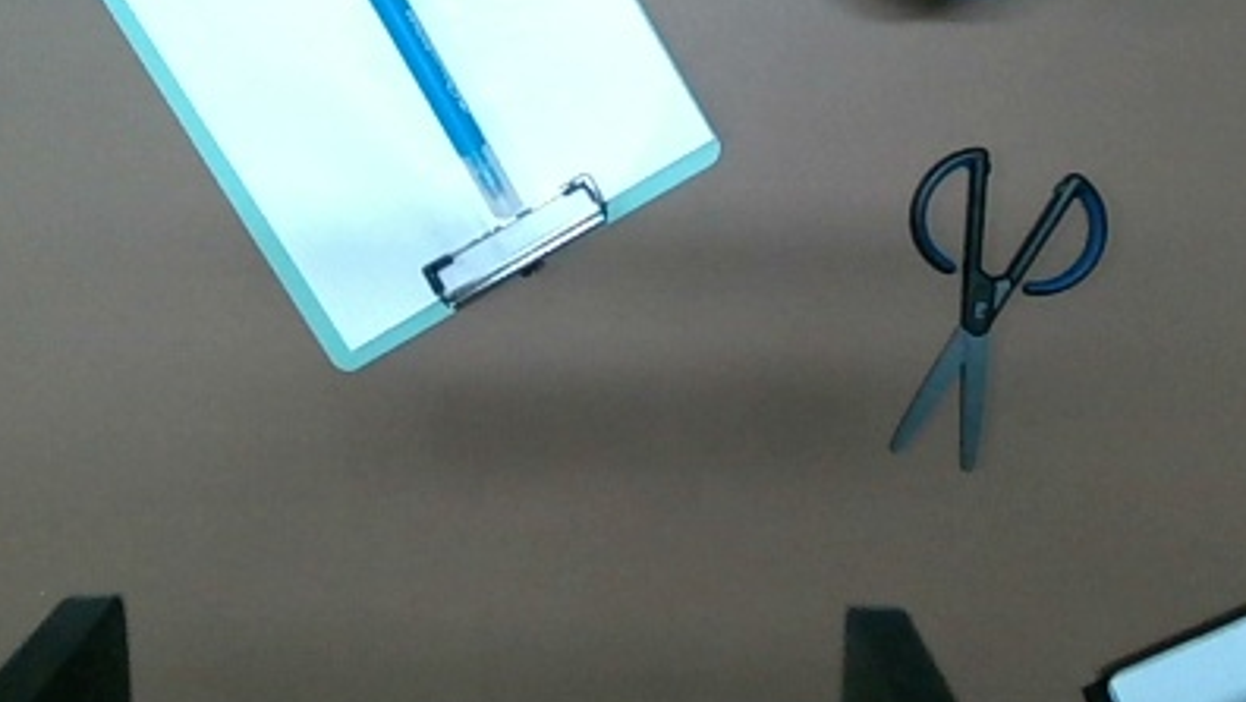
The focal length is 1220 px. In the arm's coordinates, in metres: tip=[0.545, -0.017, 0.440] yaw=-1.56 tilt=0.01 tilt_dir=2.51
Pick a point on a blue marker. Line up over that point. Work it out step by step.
Blue marker: pixel (438, 92)
Spot straight below the gripper: (549, 209)
Gap right in the image ≈ -0.051 m
Gap up in the image ≈ 0.059 m
Image right, in the arm's axes = (cos(yaw), sin(yaw)) = (cos(-1.56), sin(-1.56)) = (0.011, -1.000)
Image up, in the arm's axes = (-sin(yaw), cos(yaw)) = (1.000, 0.011)
Move = gap right * image right + gap up * image up = -0.051 * (0.011, -1.000) + 0.059 * (1.000, 0.011) = (0.058, 0.052) m
New position = tip + move = (0.545, -0.017) + (0.058, 0.052) = (0.603, 0.035) m
Distance to move = sqrt(0.058^2 + 0.052^2) = 0.078 m
Lined up before the move (within 0.02 m)? 0.078 >= 0.02, so no
